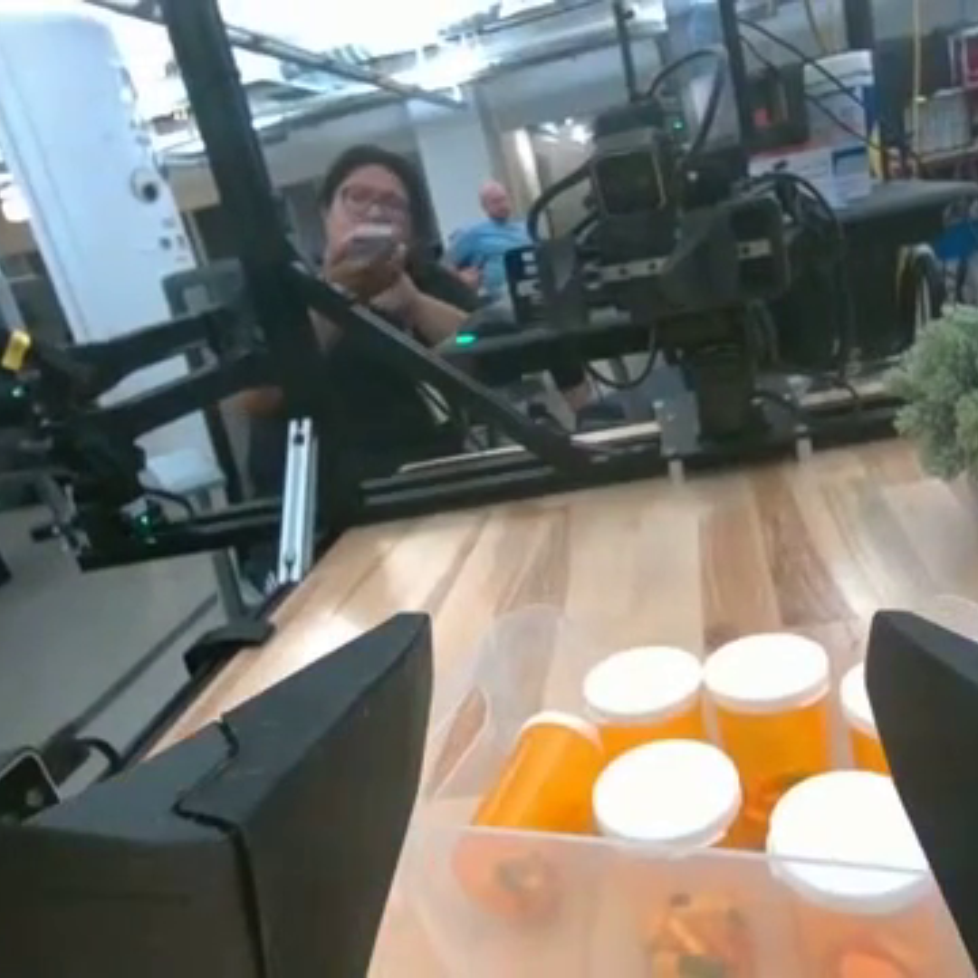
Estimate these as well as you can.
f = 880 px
Ignore everything else; how wide is the white bottle cap at column 767, row 669? Reply in plain English. I'd put it at 4.4 cm.
Depth of the white bottle cap at column 767, row 669 from the viewer? Reply in plain English. Estimated at 32.0 cm.
